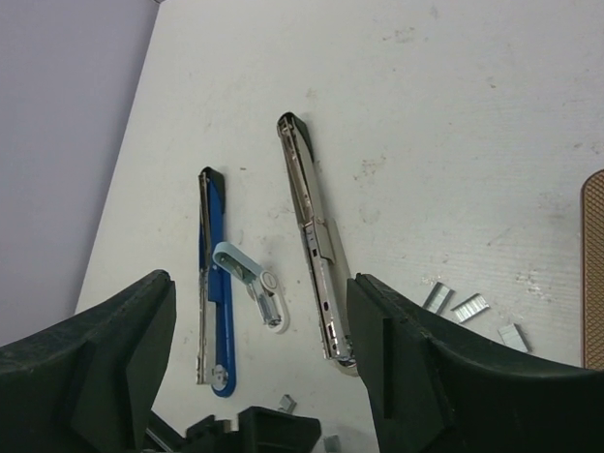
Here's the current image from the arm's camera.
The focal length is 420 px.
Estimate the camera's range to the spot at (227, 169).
approx. 573 mm
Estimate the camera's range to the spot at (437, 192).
approx. 376 mm
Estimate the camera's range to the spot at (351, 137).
approx. 450 mm
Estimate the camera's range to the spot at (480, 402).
approx. 61 mm
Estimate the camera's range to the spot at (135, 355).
approx. 101 mm
